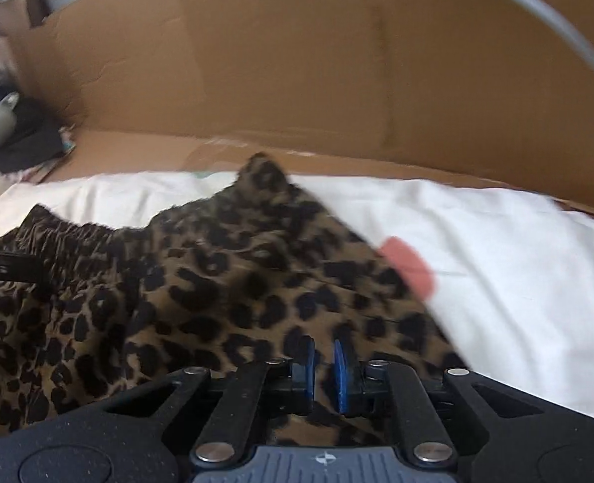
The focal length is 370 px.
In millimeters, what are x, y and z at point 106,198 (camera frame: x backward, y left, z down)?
(-347, 197, -45)

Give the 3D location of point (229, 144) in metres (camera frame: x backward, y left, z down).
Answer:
(-0.403, 0.076, -0.109)

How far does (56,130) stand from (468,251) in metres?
0.628

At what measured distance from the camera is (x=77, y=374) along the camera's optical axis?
7.59 inches

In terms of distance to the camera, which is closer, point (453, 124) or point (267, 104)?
point (453, 124)

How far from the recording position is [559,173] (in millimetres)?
227

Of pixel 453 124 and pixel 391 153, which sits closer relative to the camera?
pixel 453 124

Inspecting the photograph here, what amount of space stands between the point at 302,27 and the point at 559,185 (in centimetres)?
23.6

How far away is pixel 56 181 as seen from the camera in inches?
17.94

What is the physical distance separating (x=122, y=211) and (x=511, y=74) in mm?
344

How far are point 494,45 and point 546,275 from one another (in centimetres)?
15.2

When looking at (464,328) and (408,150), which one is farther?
(408,150)

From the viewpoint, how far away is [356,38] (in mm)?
245

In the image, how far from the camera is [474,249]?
8.91 inches

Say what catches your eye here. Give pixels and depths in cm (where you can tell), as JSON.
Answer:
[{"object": "leopard-print garment", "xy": [232, 268]}, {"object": "white sheet", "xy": [555, 293], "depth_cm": 18.5}, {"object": "white cable", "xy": [531, 9]}, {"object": "big flattened cardboard sheet", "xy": [381, 44], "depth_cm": 23.7}]

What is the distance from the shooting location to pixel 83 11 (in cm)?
36.7

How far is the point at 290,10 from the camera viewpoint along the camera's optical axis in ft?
0.837

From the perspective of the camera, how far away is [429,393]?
79 millimetres
